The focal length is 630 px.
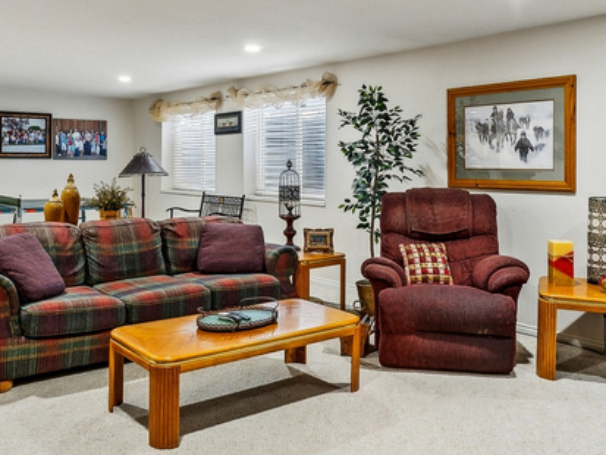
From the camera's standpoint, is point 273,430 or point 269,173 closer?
point 273,430

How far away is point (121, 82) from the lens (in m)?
7.61

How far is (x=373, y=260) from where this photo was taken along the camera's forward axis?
418 centimetres

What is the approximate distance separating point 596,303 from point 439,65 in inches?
94.7

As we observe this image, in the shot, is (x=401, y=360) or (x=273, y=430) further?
(x=401, y=360)

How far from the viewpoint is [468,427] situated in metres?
3.06

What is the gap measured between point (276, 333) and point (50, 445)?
113cm

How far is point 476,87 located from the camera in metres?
4.84

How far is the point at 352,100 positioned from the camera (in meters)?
5.91

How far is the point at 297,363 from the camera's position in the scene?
3.91 metres

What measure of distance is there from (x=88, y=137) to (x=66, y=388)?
6226mm

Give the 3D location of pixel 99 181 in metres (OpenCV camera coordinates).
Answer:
(-3.02, -0.71, 9.27)

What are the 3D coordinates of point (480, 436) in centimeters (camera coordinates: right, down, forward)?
(80, 93, 297)

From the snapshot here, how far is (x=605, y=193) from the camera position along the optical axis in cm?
422

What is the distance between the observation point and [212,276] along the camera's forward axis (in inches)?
180

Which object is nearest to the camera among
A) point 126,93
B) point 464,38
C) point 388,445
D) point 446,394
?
point 388,445

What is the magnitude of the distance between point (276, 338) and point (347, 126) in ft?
10.5

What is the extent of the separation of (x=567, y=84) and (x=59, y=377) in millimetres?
3757

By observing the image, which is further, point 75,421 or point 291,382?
point 291,382

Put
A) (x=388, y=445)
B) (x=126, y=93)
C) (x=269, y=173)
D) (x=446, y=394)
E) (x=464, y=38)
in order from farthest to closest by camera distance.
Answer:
(x=126, y=93) → (x=269, y=173) → (x=464, y=38) → (x=446, y=394) → (x=388, y=445)

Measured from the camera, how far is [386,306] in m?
3.83

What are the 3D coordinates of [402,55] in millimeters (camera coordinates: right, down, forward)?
(870, -1520, 5423)

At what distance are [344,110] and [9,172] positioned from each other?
504cm
